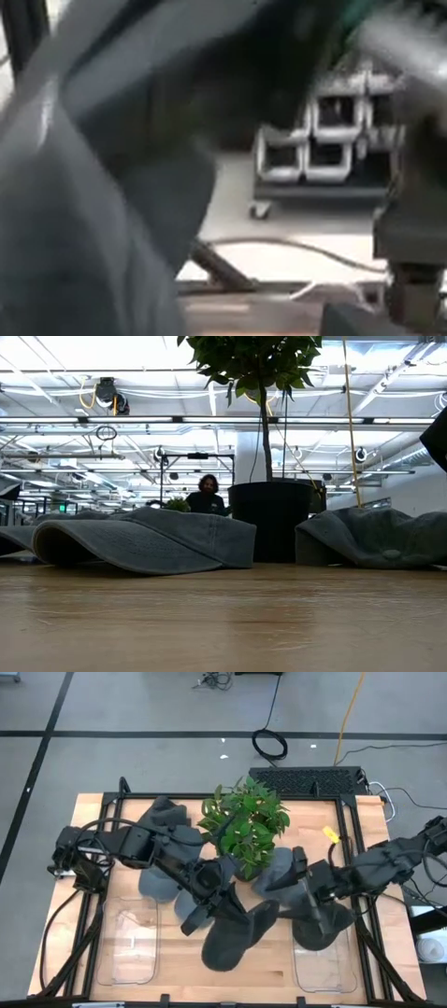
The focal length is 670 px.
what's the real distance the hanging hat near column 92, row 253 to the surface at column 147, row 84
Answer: 3.8 centimeters.
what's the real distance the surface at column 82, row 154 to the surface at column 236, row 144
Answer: 5.8 centimeters.
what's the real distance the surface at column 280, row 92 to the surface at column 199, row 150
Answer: 2.5 centimeters.
